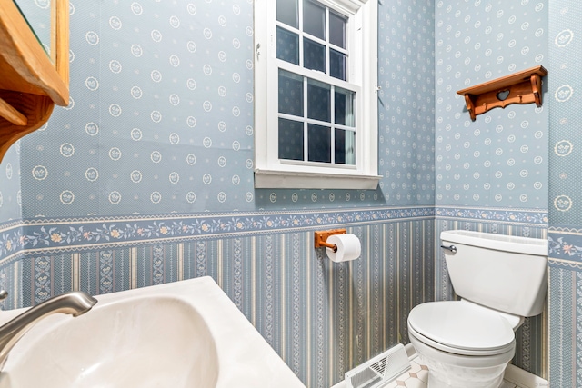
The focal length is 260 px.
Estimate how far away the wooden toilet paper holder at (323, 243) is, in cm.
124.5
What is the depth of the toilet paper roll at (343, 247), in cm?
118.9
